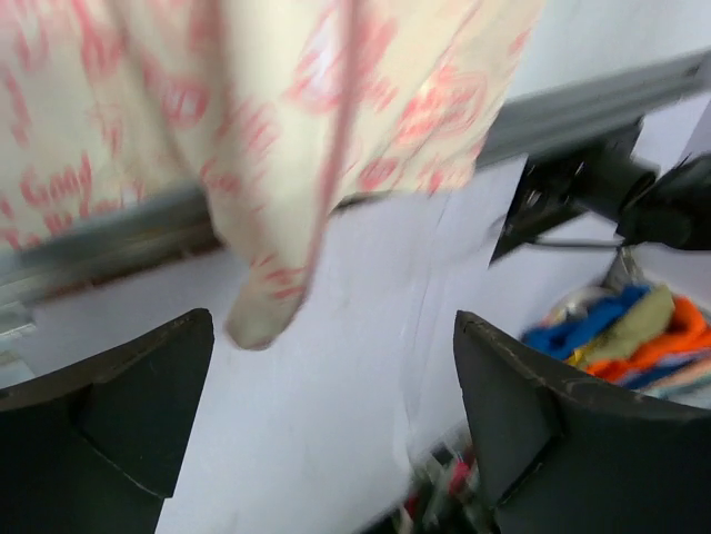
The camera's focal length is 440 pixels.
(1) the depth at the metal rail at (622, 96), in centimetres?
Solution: approximately 42.9 centimetres
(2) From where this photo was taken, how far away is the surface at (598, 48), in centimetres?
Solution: approximately 35.8 centimetres
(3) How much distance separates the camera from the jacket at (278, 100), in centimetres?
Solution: approximately 15.6 centimetres
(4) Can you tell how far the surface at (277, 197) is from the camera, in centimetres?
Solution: approximately 16.6 centimetres
